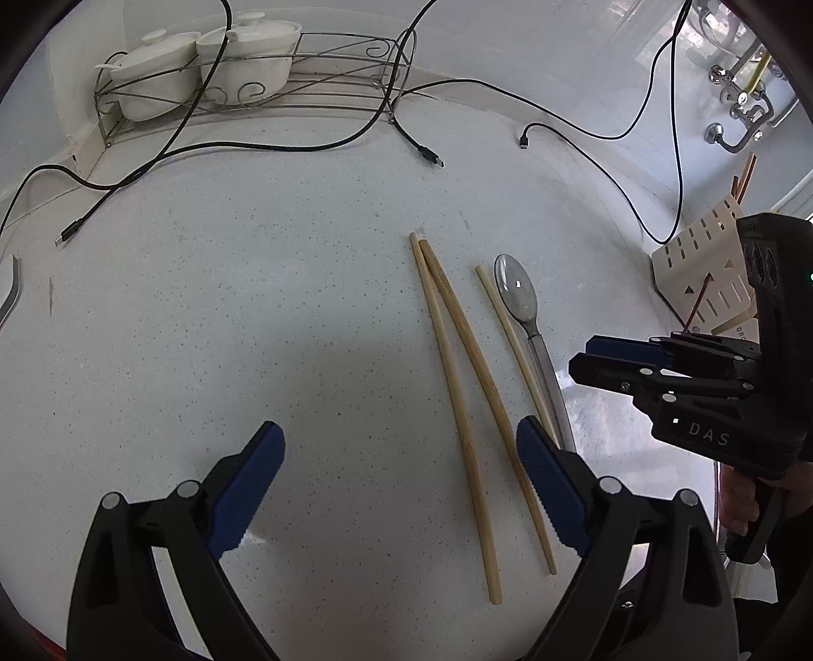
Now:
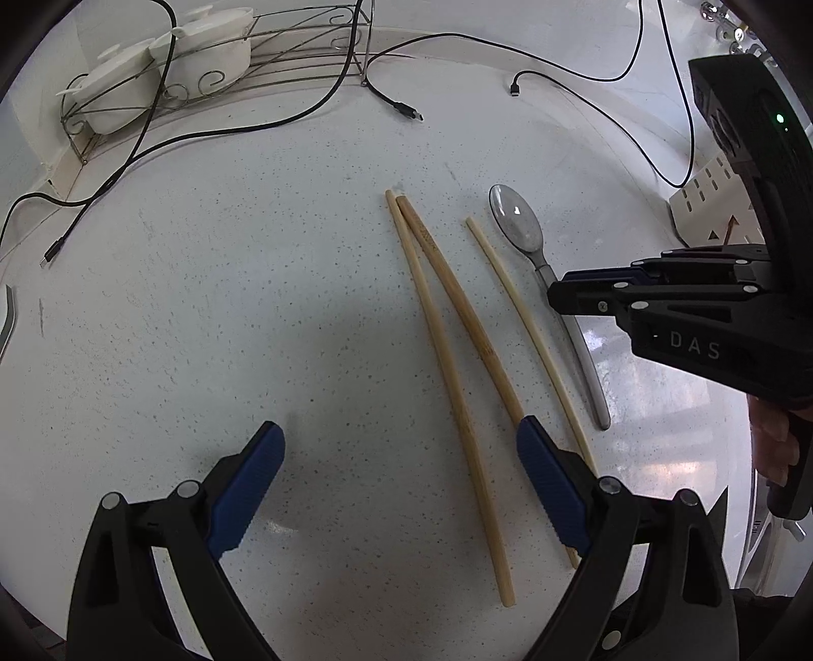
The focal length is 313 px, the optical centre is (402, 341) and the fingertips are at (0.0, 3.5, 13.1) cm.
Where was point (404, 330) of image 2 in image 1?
[421, 360]
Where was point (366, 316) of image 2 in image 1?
[389, 344]
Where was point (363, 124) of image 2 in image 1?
[390, 163]
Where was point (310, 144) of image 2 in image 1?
[342, 175]
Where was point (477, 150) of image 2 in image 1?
[488, 201]
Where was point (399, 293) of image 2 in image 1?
[418, 327]
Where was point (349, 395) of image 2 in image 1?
[372, 412]
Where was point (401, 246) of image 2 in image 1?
[421, 286]
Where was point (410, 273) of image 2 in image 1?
[428, 311]
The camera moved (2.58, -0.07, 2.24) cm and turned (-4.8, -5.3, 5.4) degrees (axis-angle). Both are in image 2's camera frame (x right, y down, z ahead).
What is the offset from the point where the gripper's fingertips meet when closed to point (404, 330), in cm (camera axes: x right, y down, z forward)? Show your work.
In image 1: (421, 360)
Lens distortion: small
Corrected for the turn = (421, 360) rotated by (4.8, 5.3, -5.4) degrees = (451, 331)
Shift in x = 451 - 404 = 47 px
Pixels from centre = 451 - 402 = 49 px
Depth = (focal length × move right - pixels from centre × move ahead) / shift = (313 × 2.58 - 49 × 2.24) / 47 = (807.54 - 109.76) / 47 = 697.78 / 47 = 14.8 cm
Right of the camera = (x - centre x) × depth / focal length = (404 - 402) × 14.8 / 313 = 0.1 cm
Down from the camera = (y - centre y) × depth / focal length = (330 - 341) × 14.8 / 313 = -0.5 cm
From the fingertips = (right, down, depth) - fingertips = (0.1, -0.5, 14.8) - (0.0, 3.5, 13.1) = (0.1, -4.0, 1.7) cm
Between the fingers? no
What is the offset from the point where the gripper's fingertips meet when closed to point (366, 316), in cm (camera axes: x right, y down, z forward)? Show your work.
In image 1: (389, 344)
Lens distortion: small
Corrected for the turn = (389, 344) rotated by (4.8, 5.3, -5.4) degrees = (417, 318)
Shift in x = 417 - 366 = 51 px
Pixels from centre = 417 - 402 = 15 px
Depth = (focal length × move right - pixels from centre × move ahead) / shift = (313 × 2.58 - 15 × 2.24) / 51 = (807.54 - 33.6) / 51 = 773.94 / 51 = 15.2 cm
Right of the camera = (x - centre x) × depth / focal length = (366 - 402) × 15.2 / 313 = -1.7 cm
Down from the camera = (y - centre y) × depth / focal length = (316 - 341) × 15.2 / 313 = -1.2 cm
From the fingertips = (right, down, depth) - fingertips = (-1.7, -1.2, 15.2) - (0.0, 3.5, 13.1) = (-1.7, -4.7, 2.1) cm
Between the fingers? no
